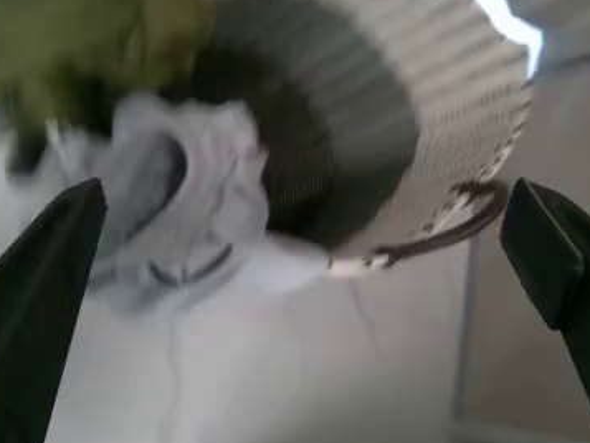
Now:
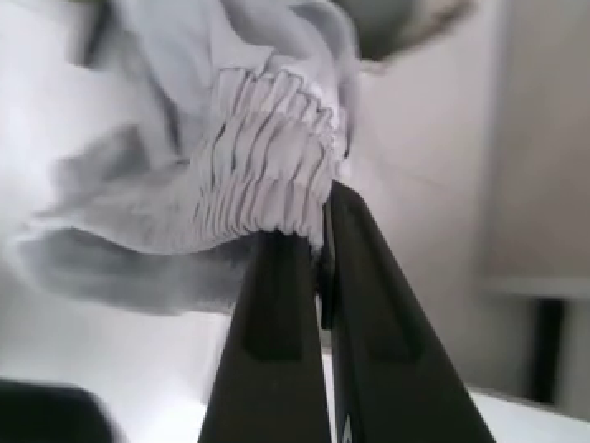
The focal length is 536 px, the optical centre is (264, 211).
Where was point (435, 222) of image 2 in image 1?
[415, 362]
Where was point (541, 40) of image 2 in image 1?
[526, 165]
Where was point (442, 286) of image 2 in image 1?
[421, 437]
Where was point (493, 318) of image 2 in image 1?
out of view
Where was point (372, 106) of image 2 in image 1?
hidden
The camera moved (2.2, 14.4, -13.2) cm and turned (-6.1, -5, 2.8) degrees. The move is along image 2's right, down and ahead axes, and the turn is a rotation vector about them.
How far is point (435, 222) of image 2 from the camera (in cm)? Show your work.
Same point in image 1: (415, 362)
Lens distortion: small
Corrected for the turn = (415, 362) rotated by (6.1, 5, -2.8) degrees = (469, 297)
Parallax in y = 297 - 222 = 75 px
Pixels from centre = 297 - 211 = 86 px
Depth = (focal length * move down - pixels from centre * move ahead) / parallax = (536 * 14.4 - 86 * (-13.2)) / 75 = (7718.4 - (-1135.2)) / 75 = 8853.6 / 75 = 118.0 cm
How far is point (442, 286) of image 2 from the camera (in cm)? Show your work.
Same point in image 1: (421, 437)
Lens distortion: small
Corrected for the turn = (421, 437) rotated by (6.1, 5, -2.8) degrees = (476, 369)
Parallax in y = 369 - 286 = 83 px
Pixels from centre = 369 - 211 = 158 px
Depth = (focal length * move down - pixels from centre * move ahead) / parallax = (536 * 14.4 - 158 * (-13.2)) / 83 = (7718.4 - (-2085.6)) / 83 = 9804 / 83 = 118.1 cm
